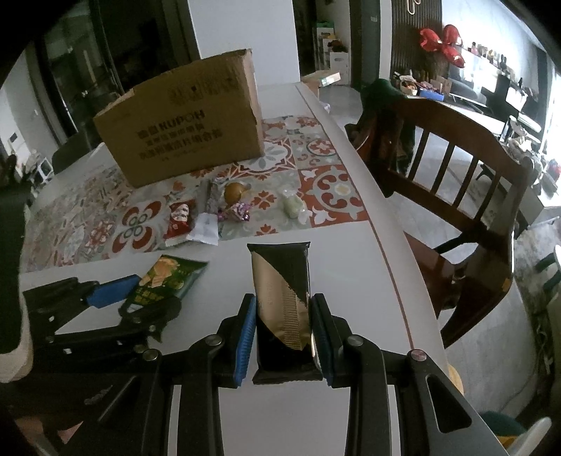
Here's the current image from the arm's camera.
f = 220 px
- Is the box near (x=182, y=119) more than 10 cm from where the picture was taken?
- Yes.
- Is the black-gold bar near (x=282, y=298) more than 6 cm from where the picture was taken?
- Yes.
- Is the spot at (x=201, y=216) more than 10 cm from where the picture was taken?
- Yes.
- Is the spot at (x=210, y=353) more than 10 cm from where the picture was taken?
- No.
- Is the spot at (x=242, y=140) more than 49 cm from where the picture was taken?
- No.
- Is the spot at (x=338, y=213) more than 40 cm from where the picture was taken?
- No.
